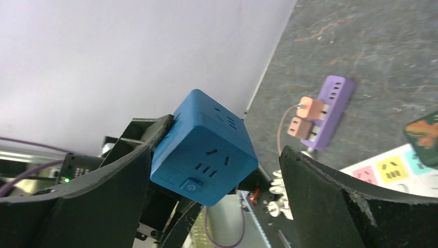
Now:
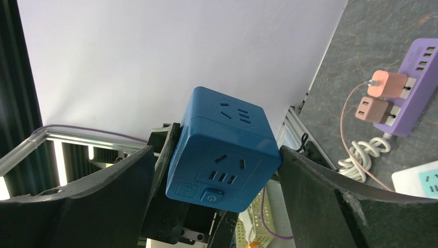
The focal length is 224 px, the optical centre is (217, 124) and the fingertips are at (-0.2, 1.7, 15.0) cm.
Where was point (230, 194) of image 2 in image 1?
[207, 186]
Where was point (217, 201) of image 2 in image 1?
[194, 191]
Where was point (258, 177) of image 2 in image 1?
[235, 176]
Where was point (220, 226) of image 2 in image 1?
[179, 223]
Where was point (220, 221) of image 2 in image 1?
[180, 218]
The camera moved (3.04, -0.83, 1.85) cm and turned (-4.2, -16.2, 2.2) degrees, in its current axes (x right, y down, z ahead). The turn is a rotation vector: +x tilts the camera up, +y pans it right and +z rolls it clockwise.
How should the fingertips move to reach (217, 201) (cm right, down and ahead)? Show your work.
Same point in image 1: (194, 191)
Lens distortion: small
Without the rotation = (194, 191) rotated by (4.2, 16.2, -2.2) degrees = (260, 174)
Parallax in x = 260 − 217 = 43 px
Pixels from centre = 260 − 217 = 43 px
Depth = (focal length × move right − pixels from centre × move ahead) ÷ parallax = (224 × 3.04 − 43 × 1.85) ÷ 43 = (680.96 − 79.55) ÷ 43 = 601.41 ÷ 43 = 14.0 cm
Right of the camera = (x − centre x) × depth ÷ focal length = (217 − 217) × 14.0 ÷ 224 = 0.0 cm
Down from the camera = (y − centre y) × depth ÷ focal length = (201 − 124) × 14.0 ÷ 224 = 4.8 cm
From the fingertips = (right, down, depth) − fingertips = (0.0, 4.8, 14.0) − (-0.2, 1.7, 15.0) = (0.2, 3.1, -1.0) cm
Is that point where the fingertips would close? maybe
